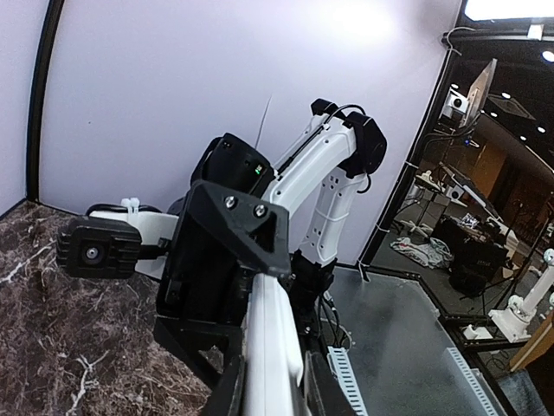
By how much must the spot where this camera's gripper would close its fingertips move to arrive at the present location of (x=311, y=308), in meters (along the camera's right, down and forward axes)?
(0.087, 0.161, 0.527)

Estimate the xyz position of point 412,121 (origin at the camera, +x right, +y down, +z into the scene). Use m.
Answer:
(0.382, -0.234, 0.711)

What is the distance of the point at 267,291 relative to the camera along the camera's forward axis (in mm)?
137

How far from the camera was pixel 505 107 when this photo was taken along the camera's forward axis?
355.9 cm

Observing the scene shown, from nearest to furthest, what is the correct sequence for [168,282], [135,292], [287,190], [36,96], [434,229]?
1. [168,282]
2. [287,190]
3. [135,292]
4. [36,96]
5. [434,229]

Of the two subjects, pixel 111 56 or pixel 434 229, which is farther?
pixel 434 229

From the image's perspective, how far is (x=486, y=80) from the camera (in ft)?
1.787

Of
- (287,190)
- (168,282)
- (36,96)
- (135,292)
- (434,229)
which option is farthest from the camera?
(434,229)

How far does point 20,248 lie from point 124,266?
52.7 cm

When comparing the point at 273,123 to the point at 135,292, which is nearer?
the point at 135,292

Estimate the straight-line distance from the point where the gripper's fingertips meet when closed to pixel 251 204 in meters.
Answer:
0.115

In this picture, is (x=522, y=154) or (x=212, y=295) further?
(x=522, y=154)

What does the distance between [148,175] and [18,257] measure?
1.241 ft

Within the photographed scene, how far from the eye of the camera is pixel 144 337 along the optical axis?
1.428 ft

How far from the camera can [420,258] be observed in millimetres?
3030

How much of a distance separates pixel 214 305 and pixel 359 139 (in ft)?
0.951

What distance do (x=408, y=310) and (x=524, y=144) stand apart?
189.99 inches

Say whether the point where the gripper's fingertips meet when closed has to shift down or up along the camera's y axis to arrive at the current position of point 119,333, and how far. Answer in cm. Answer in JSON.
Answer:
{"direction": "down", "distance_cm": 15.2}

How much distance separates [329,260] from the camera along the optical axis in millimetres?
553

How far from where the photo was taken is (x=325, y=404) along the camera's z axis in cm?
6.1

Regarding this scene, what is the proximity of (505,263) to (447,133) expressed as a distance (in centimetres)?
373.6

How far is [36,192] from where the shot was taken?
0.677 m

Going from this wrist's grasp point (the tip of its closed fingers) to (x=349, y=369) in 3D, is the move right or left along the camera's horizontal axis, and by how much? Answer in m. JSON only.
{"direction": "right", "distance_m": 0.151}

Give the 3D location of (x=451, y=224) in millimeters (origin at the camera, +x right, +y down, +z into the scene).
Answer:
(2243, 184, 3203)

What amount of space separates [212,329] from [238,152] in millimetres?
157

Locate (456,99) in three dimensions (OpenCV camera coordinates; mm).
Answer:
(505, -296, 656)

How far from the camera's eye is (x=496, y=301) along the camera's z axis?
2.630m
